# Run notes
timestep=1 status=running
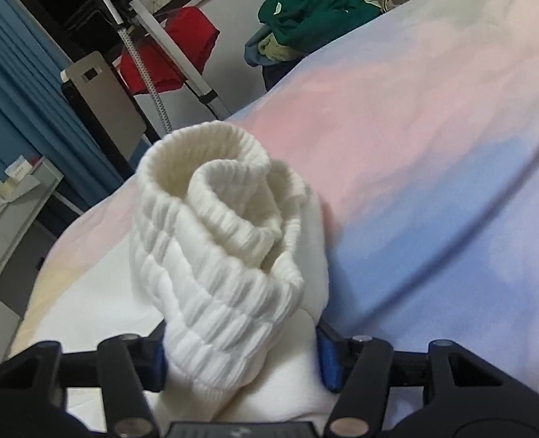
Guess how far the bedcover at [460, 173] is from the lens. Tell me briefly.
Roughly 10.6 inches.
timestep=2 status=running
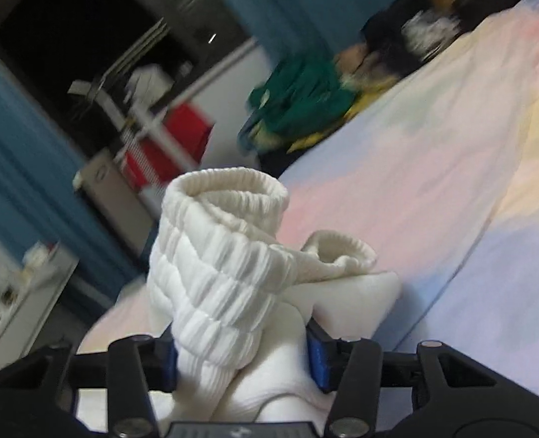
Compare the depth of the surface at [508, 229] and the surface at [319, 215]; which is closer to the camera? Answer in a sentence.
The surface at [508, 229] is nearer the lens.
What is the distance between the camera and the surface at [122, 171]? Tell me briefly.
Approximately 56.9 inches.
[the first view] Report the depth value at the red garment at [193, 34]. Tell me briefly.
About 49.6 inches.
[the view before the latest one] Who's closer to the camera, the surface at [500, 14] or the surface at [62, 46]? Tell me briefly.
the surface at [500, 14]
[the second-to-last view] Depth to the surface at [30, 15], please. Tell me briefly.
57.5 inches from the camera.
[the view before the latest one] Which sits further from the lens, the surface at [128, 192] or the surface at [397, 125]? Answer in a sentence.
The surface at [128, 192] lies farther out.
